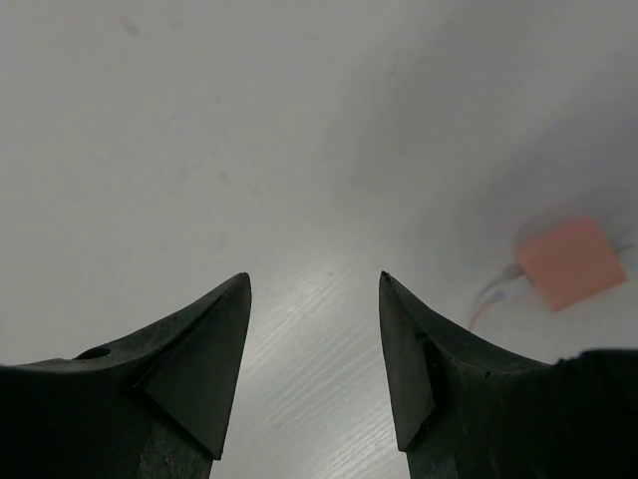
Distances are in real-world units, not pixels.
how far between point (606,83) and point (325,225)
No need to be exact.
Answer: About 20 centimeters.
camera distance: point (606,83) less than point (509,391)? (yes/no)
Answer: no
What's the camera's distance to point (24,37)? No need to be exact.
Answer: It's about 38 centimeters away.
What's the depth to point (458,212)? No need to be exact.
Answer: Close to 26 centimeters.
